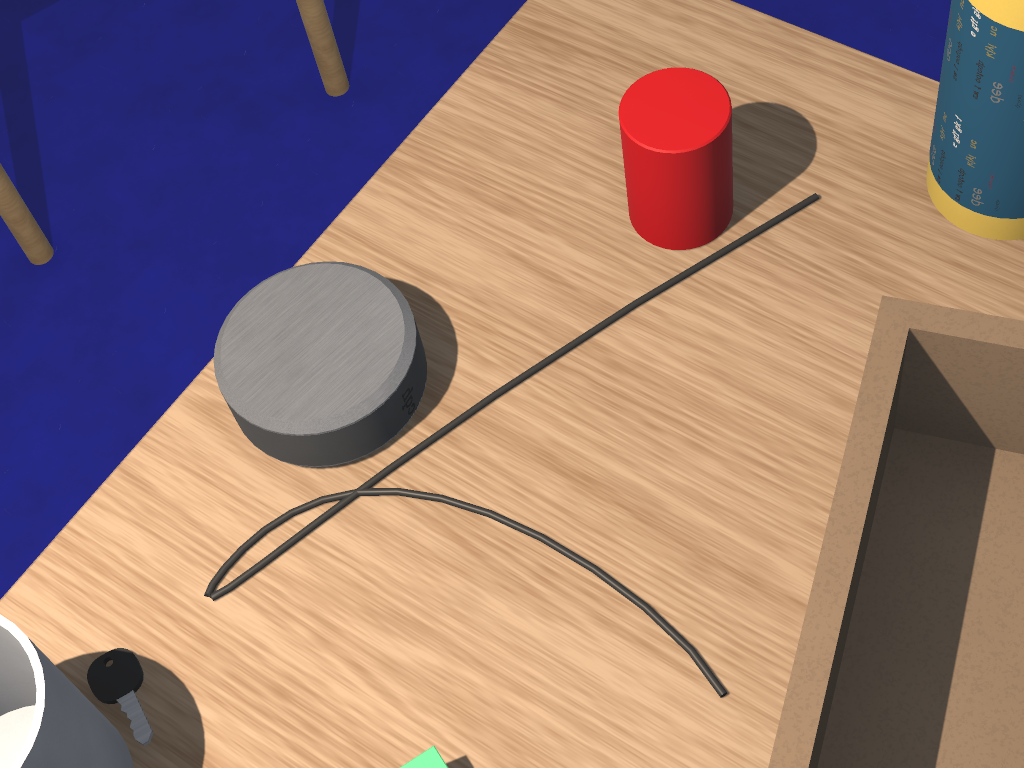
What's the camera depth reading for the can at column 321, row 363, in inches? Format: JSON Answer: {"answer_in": 25.6}
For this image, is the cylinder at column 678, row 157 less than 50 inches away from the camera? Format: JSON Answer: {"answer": true}
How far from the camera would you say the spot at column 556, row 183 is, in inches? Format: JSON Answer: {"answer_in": 28.7}
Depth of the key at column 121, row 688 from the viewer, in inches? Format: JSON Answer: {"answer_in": 24.4}
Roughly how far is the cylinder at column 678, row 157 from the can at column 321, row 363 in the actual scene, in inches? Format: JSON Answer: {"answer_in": 6.6}
